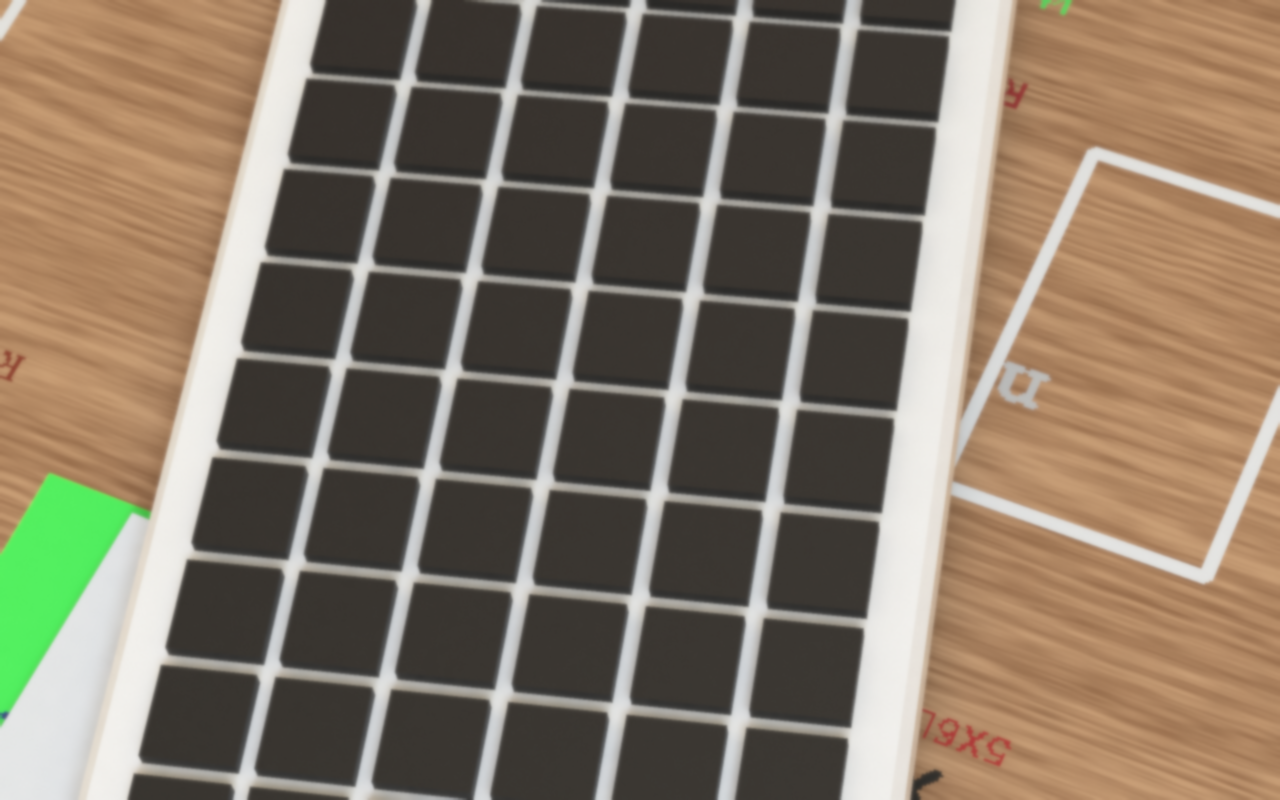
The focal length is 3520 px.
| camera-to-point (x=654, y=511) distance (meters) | 0.572 |
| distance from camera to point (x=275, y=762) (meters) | 0.553 |
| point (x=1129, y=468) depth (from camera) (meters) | 0.586 |
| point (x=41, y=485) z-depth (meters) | 0.605 |
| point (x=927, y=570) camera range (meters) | 0.563 |
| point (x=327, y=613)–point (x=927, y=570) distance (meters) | 0.096 |
